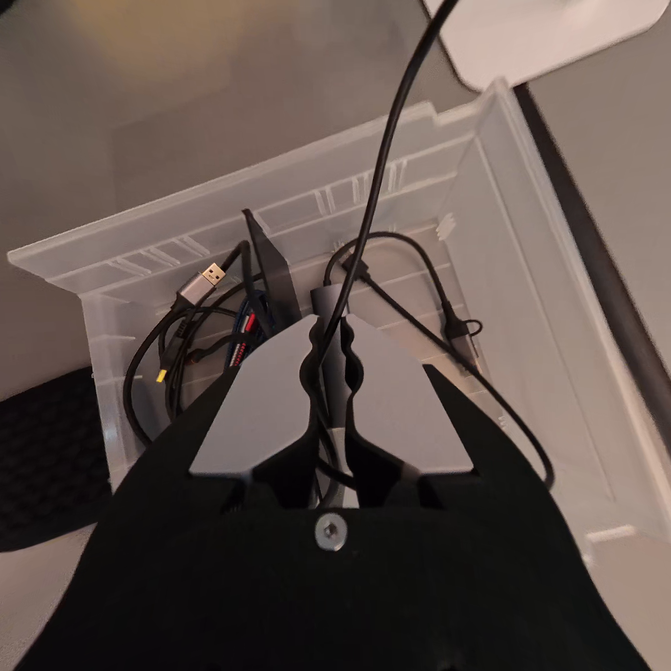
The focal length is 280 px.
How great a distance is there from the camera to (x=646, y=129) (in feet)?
0.72

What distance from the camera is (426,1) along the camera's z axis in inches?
9.61

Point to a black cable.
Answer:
[381, 163]

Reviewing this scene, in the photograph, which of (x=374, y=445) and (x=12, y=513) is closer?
(x=374, y=445)

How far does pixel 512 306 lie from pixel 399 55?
0.25m

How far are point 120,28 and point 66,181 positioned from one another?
0.550 feet

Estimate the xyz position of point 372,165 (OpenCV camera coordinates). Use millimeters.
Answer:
(21, -95, 157)

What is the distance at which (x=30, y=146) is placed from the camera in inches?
11.43

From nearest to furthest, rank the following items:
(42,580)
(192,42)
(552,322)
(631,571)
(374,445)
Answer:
(374,445) → (552,322) → (631,571) → (42,580) → (192,42)

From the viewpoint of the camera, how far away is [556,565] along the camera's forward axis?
0.05 m

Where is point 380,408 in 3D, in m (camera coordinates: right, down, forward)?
(0.013, 0.021, 0.080)

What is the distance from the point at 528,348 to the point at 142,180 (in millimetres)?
354

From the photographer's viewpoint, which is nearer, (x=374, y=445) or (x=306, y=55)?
(x=374, y=445)

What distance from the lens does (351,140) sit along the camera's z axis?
0.456 feet

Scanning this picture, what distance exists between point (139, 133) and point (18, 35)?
0.20 m

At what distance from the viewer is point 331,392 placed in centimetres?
21.5

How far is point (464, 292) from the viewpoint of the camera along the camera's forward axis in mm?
222

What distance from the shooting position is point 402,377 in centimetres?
9.1
